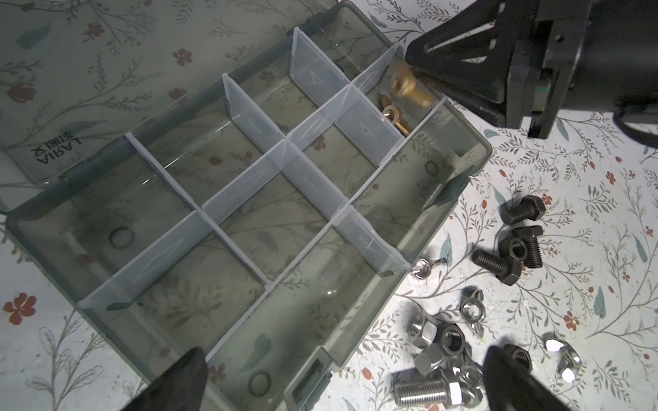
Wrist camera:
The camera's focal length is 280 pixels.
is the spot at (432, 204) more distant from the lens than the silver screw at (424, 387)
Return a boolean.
True
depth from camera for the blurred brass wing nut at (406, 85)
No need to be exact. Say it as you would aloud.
Twenty-three centimetres.
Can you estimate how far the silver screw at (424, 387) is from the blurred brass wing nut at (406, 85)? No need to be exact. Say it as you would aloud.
Twenty-three centimetres.
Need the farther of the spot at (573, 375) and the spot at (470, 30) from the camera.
The spot at (573, 375).
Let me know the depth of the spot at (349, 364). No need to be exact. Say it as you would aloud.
Twenty-two centimetres.
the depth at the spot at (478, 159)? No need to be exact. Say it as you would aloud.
Twenty-six centimetres.
